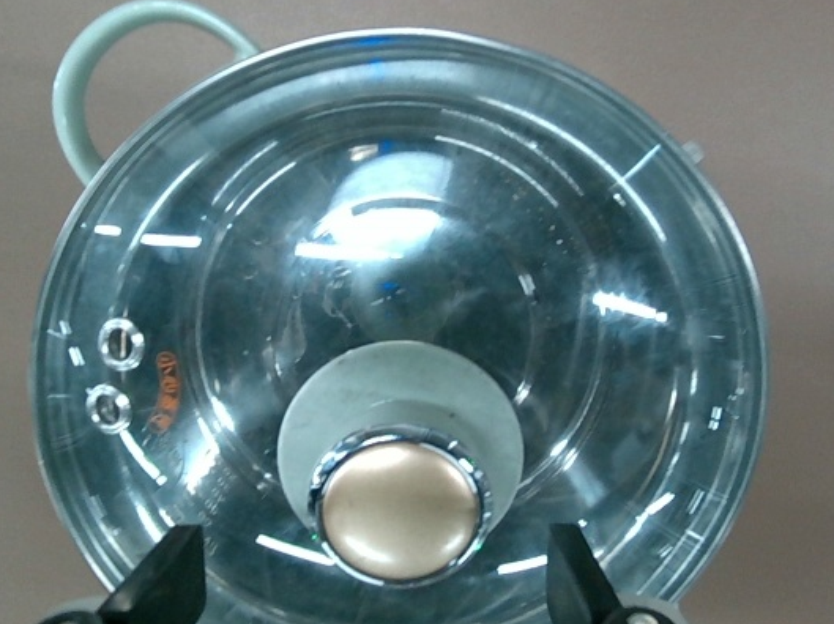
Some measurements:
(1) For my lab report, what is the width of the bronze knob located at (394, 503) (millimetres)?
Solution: 62mm.
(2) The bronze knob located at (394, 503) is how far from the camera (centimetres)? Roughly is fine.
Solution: 15cm.
